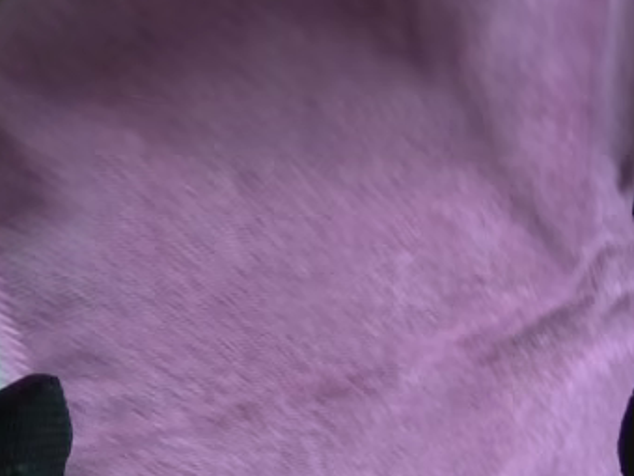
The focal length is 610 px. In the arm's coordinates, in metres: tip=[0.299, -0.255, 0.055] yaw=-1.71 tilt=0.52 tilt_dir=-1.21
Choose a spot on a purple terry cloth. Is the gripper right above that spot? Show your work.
Purple terry cloth: pixel (336, 71)
Spot straight below the gripper: (218, 276)
Offset right in the picture ≈ 0.031 m
Offset up in the picture ≈ 0.050 m
Picture right, in the arm's axes = (cos(yaw), sin(yaw)) = (cos(-1.71), sin(-1.71)) = (-0.139, -0.990)
Picture up, in the arm's axes = (-sin(yaw), cos(yaw)) = (0.990, -0.139)
Move = offset right × picture right + offset up × picture up = 0.031 × (-0.139, -0.990) + 0.050 × (0.990, -0.139) = (0.045, -0.038) m
New position = tip + move = (0.299, -0.255) + (0.045, -0.038) = (0.344, -0.293) m
Distance to move = √(0.045² + (-0.038)²) = 0.059 m
Lined up (within 0.02 m)? 0.059 ≥ 0.02, so no
